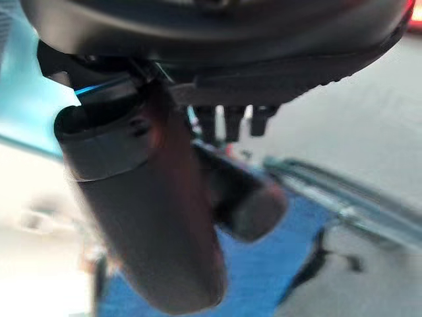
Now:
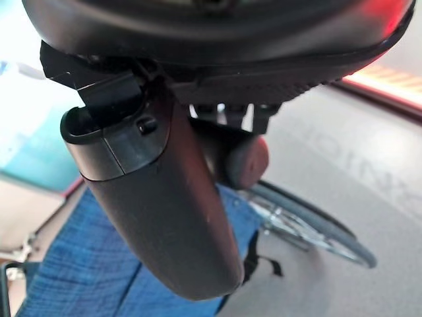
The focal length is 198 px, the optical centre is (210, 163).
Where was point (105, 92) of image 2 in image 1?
on the gripper
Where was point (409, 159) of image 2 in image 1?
out of view
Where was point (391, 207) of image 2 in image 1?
out of view
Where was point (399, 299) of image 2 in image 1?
out of view
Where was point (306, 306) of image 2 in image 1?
[394, 307]
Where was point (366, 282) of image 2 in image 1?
out of view
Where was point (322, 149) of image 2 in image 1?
[406, 119]
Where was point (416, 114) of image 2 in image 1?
out of view
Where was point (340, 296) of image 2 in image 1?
out of view
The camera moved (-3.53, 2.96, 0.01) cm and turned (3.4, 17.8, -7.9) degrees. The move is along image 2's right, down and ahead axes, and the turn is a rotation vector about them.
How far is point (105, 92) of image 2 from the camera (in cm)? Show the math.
In image 1: it moves with the camera, so can't triangulate
Depth ~ 5.5 cm
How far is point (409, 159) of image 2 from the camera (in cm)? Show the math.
In image 1: out of view, so can't triangulate
Depth ~ 59.1 cm
